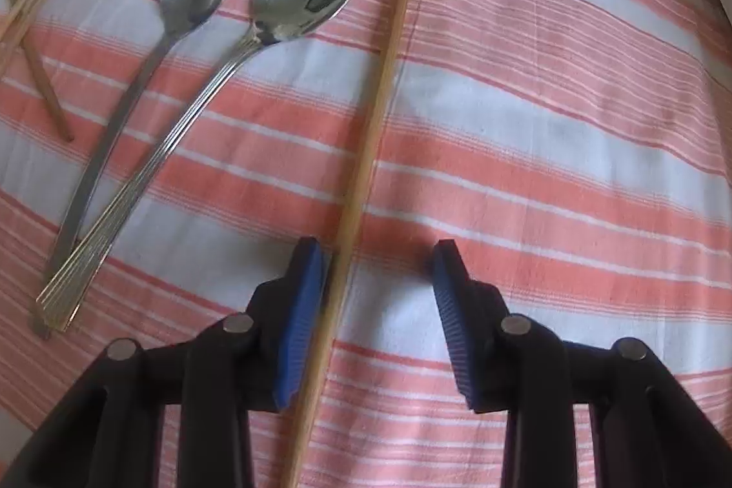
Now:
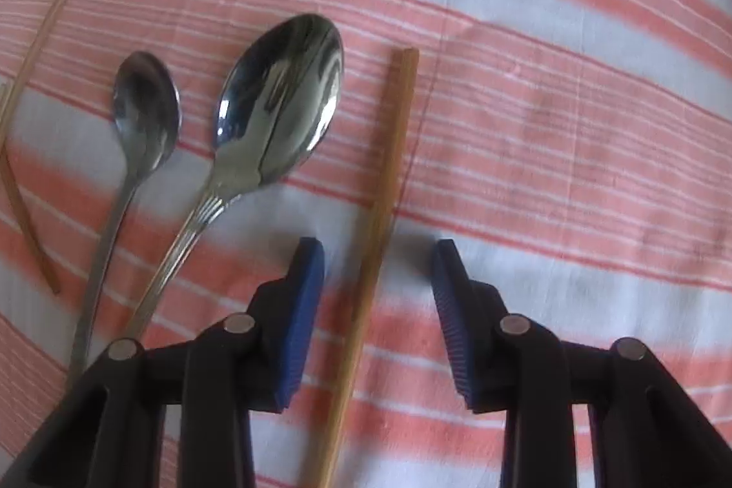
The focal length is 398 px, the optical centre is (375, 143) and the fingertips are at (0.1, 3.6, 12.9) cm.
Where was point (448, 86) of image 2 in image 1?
out of view
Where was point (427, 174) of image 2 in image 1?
[426, 36]
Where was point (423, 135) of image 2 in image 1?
[421, 12]
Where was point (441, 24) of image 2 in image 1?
out of view
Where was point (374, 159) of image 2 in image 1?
[382, 25]
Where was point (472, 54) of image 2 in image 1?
out of view
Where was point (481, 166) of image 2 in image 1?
[467, 34]
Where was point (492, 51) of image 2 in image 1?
out of view
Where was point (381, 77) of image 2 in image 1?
out of view
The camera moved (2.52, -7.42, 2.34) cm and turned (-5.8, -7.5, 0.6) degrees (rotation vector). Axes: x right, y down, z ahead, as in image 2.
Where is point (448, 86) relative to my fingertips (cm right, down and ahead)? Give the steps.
In image 1: out of view, so can't triangulate
Depth ≈ 14.4 cm
Right of the camera = (x - centre x) · depth / focal length = (448 - 375) · 14.4 / 398 = 2.6 cm
Down from the camera = (y - centre y) · depth / focal length = (86 - 143) · 14.4 / 398 = -2.1 cm
Offset = (right, down, depth) - fingertips = (2.6, -2.1, 14.4) - (0.1, 3.6, 12.9) = (2.5, -5.7, 1.5) cm
If I closed now, would that point be between the fingertips? no
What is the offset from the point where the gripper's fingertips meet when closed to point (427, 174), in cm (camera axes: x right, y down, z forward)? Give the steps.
In image 1: (426, 36)
Lens distortion: small
Corrected for the turn = (426, 36) rotated by (5.8, 7.5, -0.6) degrees = (481, -13)
Parallax in y = -13 - 174 = -187 px
Pixels from centre = -13 - 143 = -156 px
Depth = (focal length · move down - pixels from centre · move ahead) / parallax = (398 · (-7.42) - (-156) · 2.34) / (-187) = (-2953.16 - (-365.04)) / (-187) = -2588.12 / (-187) = 13.8 cm
Right of the camera = (x - centre x) · depth / focal length = (427 - 375) · 13.8 / 398 = 1.8 cm
Down from the camera = (y - centre y) · depth / focal length = (174 - 143) · 13.8 / 398 = 1.1 cm
Offset = (right, down, depth) - fingertips = (1.8, 1.1, 13.8) - (0.1, 3.6, 12.9) = (1.7, -2.5, 0.9) cm
If I closed now, would that point be between the fingertips? no
